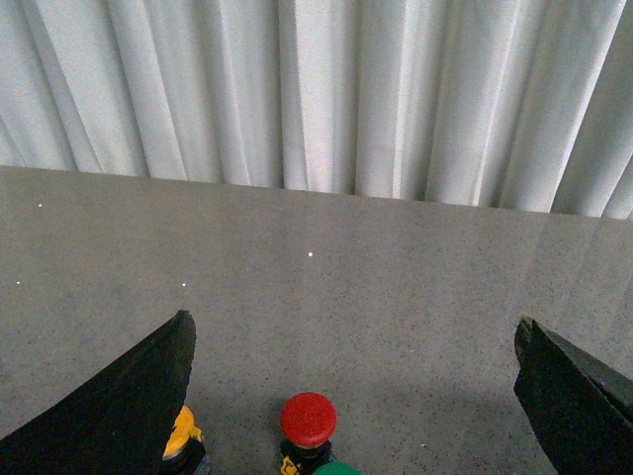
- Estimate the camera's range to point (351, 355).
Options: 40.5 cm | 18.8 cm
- 40.5 cm
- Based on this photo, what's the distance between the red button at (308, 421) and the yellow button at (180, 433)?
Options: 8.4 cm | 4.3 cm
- 8.4 cm
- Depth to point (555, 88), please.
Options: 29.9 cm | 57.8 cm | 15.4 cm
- 57.8 cm
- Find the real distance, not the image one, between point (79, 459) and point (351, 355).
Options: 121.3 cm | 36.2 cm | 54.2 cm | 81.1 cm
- 36.2 cm
